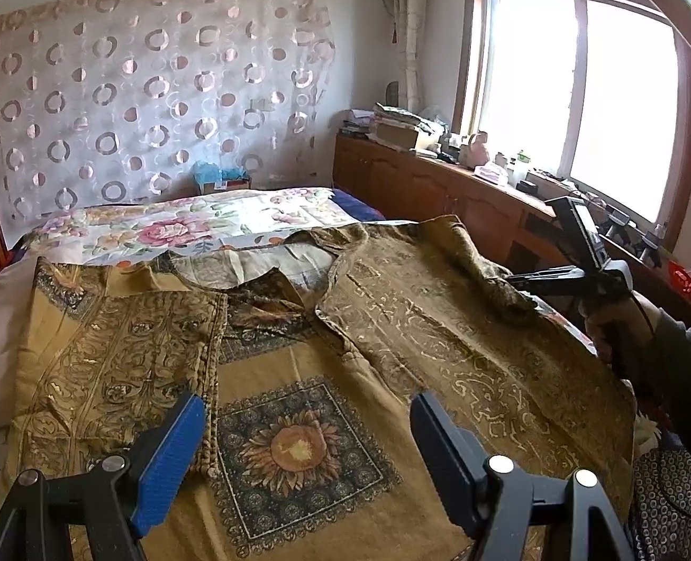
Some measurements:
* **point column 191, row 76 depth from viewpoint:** 4.8 feet
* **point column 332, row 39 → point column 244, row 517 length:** 7.9 feet
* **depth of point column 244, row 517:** 0.4 feet
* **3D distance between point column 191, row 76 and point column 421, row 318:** 6.3 feet
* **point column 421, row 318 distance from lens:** 1.0 feet
